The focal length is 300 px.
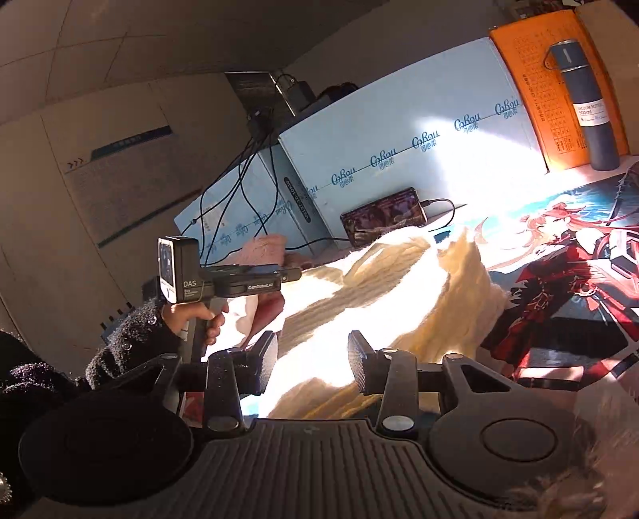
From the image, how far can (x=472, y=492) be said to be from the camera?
35 mm

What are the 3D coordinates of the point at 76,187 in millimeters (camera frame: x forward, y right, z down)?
(1709, -1815, -607)

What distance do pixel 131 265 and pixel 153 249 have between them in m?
0.246

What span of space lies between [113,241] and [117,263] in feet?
0.572

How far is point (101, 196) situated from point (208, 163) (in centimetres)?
120.2

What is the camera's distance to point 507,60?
0.338 metres

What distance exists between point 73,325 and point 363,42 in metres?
4.416

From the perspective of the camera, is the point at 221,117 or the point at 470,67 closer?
the point at 470,67

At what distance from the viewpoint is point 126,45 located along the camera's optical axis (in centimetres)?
157.8

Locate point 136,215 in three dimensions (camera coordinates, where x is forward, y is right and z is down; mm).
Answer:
(2104, -1415, -410)

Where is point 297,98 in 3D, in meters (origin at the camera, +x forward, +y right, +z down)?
(0.571, -0.027, -0.364)

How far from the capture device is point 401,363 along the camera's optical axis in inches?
3.26

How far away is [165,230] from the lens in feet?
7.495

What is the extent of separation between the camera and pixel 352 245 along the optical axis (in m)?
0.596

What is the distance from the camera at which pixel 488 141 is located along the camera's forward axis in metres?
0.424

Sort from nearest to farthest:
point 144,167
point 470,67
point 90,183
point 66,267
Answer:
point 470,67 < point 66,267 < point 90,183 < point 144,167

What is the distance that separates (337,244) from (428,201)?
0.220m

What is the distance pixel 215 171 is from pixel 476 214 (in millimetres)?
2853

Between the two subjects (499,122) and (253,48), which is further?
(253,48)

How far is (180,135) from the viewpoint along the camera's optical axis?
2.564 metres

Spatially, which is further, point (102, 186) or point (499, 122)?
point (102, 186)

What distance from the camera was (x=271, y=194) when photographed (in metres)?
0.648

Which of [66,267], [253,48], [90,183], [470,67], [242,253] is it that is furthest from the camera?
[253,48]
